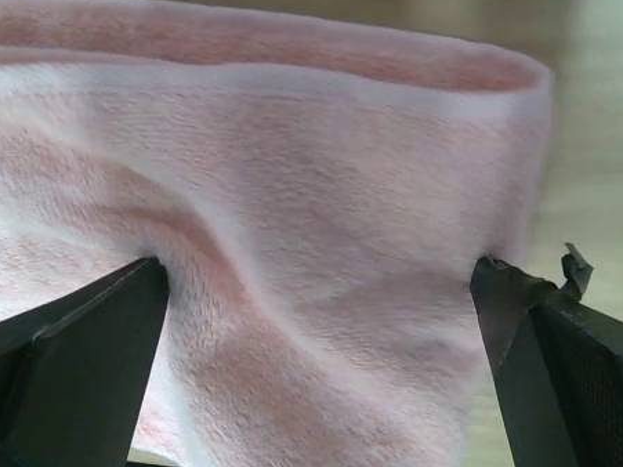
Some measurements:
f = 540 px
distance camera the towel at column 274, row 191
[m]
~0.145 meters
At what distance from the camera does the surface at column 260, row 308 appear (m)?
~0.161 meters
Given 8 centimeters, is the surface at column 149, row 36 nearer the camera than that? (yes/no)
no
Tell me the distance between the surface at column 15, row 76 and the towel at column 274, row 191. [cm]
~7.5 centimeters
